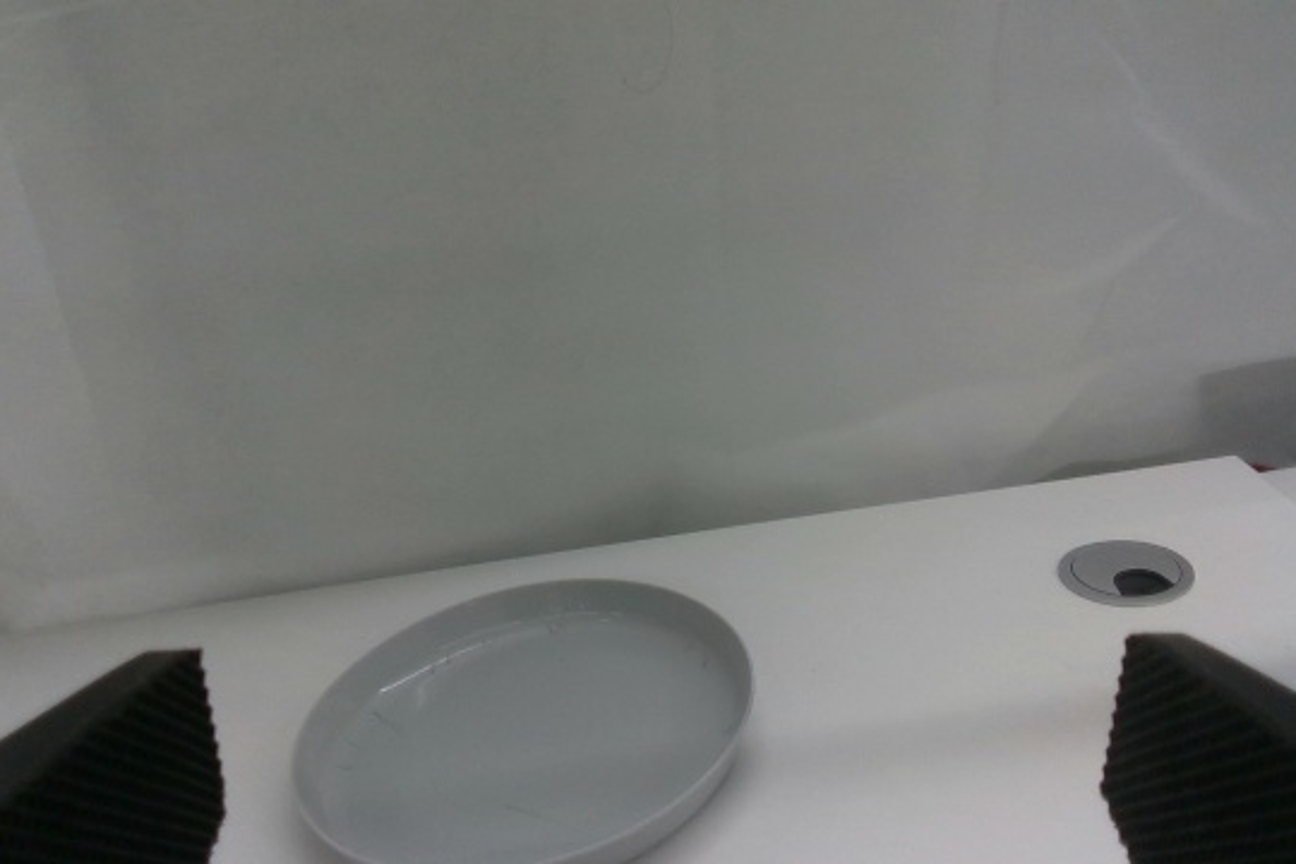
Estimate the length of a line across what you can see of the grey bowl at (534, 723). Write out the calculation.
Physical size ≈ 18.4 cm
Edges: (306, 722), (747, 722)
Size in the image = 747 - 306 = 441 px
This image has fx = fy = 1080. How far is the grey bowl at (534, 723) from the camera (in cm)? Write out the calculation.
Distance = focal length · physical size / size in the image = 1080 · 18.4 / 441 = 45.1 cm
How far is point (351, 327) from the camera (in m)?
0.566
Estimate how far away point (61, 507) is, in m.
0.593
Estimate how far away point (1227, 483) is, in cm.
59.4
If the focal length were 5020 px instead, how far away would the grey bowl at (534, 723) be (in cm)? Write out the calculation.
Distance = focal length · physical size / size in the image = 5020 · 18.4 / 441 = 209.5 cm
